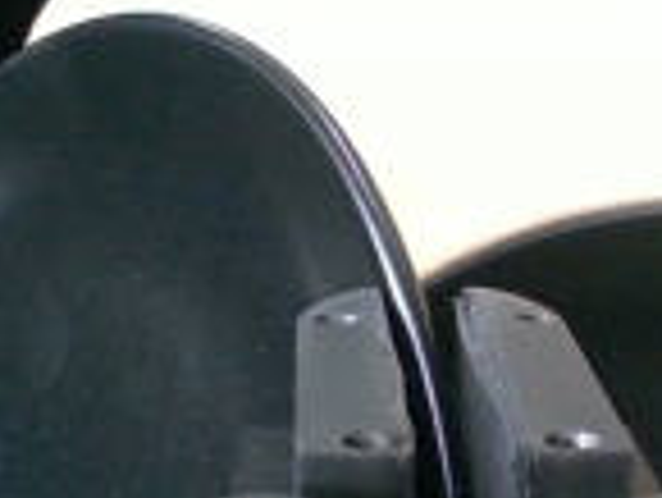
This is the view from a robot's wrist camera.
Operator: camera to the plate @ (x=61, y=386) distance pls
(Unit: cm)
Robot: 19.9 cm
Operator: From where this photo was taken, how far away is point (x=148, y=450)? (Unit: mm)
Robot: 178 mm
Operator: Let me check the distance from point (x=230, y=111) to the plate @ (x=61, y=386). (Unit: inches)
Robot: 2.7 in
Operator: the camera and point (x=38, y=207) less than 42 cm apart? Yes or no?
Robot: yes
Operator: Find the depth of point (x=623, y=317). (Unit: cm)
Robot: 16.8 cm
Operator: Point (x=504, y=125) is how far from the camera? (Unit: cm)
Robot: 26.6 cm
